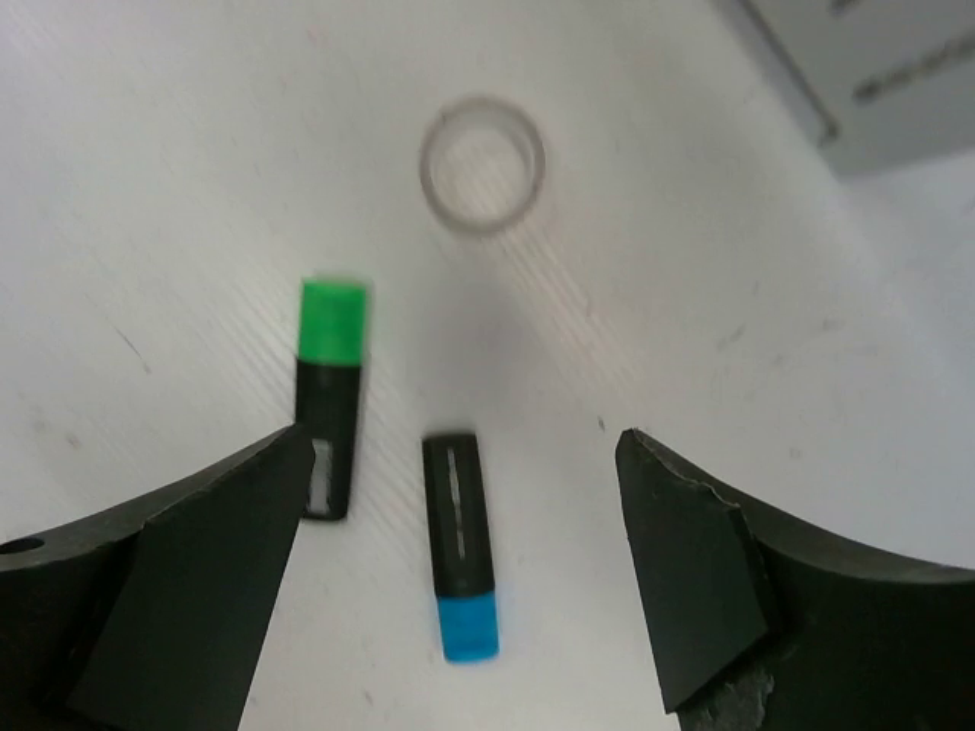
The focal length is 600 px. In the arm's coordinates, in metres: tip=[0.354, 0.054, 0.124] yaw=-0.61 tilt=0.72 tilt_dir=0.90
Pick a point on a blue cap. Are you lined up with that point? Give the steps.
Blue cap: at (468, 620)
Spot straight below the gripper: (459, 370)
Error right in the picture ≈ 0.004 m
Error up in the picture ≈ -0.109 m
Picture right, in the arm's axes = (cos(yaw), sin(yaw)) = (cos(-0.61), sin(-0.61)) = (0.820, -0.573)
Picture up, in the arm's axes = (-sin(yaw), cos(yaw)) = (0.573, 0.820)
Move = error right × picture right + error up × picture up = 0.004 × (0.820, -0.573) + (-0.109) × (0.573, 0.820) = (-0.059, -0.092) m
New position = tip + move = (0.354, 0.054) + (-0.059, -0.092) = (0.295, -0.038) m
Distance to move = √((-0.059)² + (-0.092)²) = 0.109 m
Lined up (within 0.02 m)? 0.109 ≥ 0.02, so no
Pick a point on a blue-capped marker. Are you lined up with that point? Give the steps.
Blue-capped marker: at (451, 460)
Spot straight below the gripper: (459, 370)
Error right in the picture ≈ -0.004 m
Error up in the picture ≈ -0.037 m
Picture right, in the arm's axes = (cos(yaw), sin(yaw)) = (cos(-0.61), sin(-0.61)) = (0.820, -0.573)
Picture up, in the arm's axes = (-sin(yaw), cos(yaw)) = (0.573, 0.820)
Move = error right × picture right + error up × picture up = -0.004 × (0.820, -0.573) + (-0.037) × (0.573, 0.820) = (-0.024, -0.028) m
New position = tip + move = (0.354, 0.054) + (-0.024, -0.028) = (0.330, 0.026) m
Distance to move = √((-0.024)² + (-0.028)²) = 0.037 m
Lined up (within 0.02 m)? 0.037 ≥ 0.02, so no
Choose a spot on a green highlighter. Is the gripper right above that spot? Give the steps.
Green highlighter: at (332, 303)
Spot straight below the gripper: (459, 370)
Error right in the picture ≈ -0.049 m
Error up in the picture ≈ 0.029 m
Picture right, in the arm's axes = (cos(yaw), sin(yaw)) = (cos(-0.61), sin(-0.61)) = (0.820, -0.573)
Picture up, in the arm's axes = (-sin(yaw), cos(yaw)) = (0.573, 0.820)
Move = error right × picture right + error up × picture up = -0.049 × (0.820, -0.573) + 0.029 × (0.573, 0.820) = (-0.024, 0.052) m
New position = tip + move = (0.354, 0.054) + (-0.024, 0.052) = (0.330, 0.106) m
Distance to move = √((-0.024)² + 0.052²) = 0.057 m
Lined up (within 0.02 m)? 0.057 ≥ 0.02, so no
